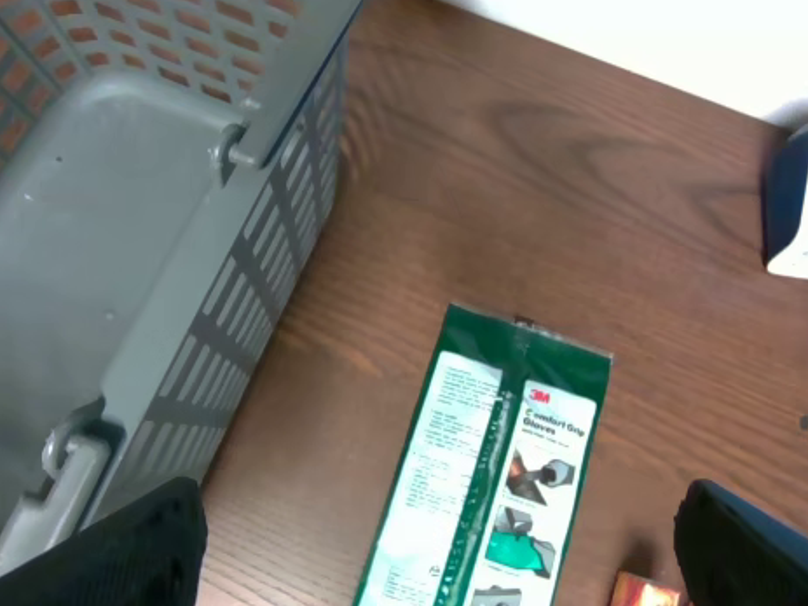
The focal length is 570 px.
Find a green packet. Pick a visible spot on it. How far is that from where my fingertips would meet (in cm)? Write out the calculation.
Where the fingertips would meet: pixel (431, 510), depth ≈ 9.5 cm
Green packet: pixel (470, 547), depth ≈ 40.4 cm
Forward = object depth − fingertip depth = 40.4 − 9.5 = 30.9 cm
Right of the fingertips ≈ 2.5 cm
Down from the fingertips ≈ 13.6 cm
Straight-line distance = √(forward² + right² + down²) = √(30.9² + 2.5² + 13.6²) = 33.9 cm
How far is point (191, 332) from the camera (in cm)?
18.4
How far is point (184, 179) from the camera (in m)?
0.444
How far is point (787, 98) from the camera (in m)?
0.501
